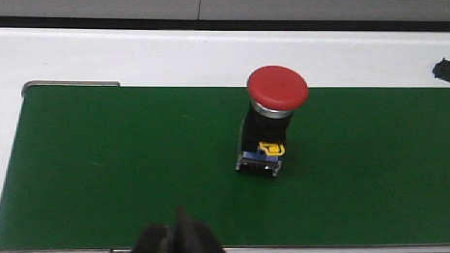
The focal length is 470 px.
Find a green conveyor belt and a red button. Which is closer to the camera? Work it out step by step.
Green conveyor belt: pixel (381, 161), depth ≈ 36.0 cm
Red button: pixel (277, 88), depth ≈ 30.2 cm
Depths: 30.2 < 36.0
Closer to the camera: red button
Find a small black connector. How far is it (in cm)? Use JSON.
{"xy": [446, 70], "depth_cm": 52.1}
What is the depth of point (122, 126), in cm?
36.8
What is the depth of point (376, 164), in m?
0.357
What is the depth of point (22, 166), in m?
0.339
